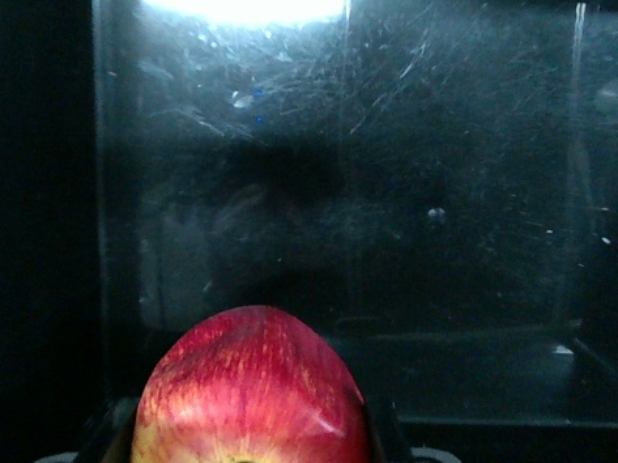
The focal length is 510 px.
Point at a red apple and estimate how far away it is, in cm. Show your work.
Pixel: (250, 411)
Edges: (136, 420), (369, 420)
Size in pixels = 369 − 136 = 233 px
True size ≈ 6.4 cm
Distance from the camera = focal length × true size ÷ size in pixels = 510 × 6.4 ÷ 233 = 14.0 cm
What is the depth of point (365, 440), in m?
0.14
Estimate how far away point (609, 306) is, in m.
0.25
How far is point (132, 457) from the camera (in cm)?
13.6
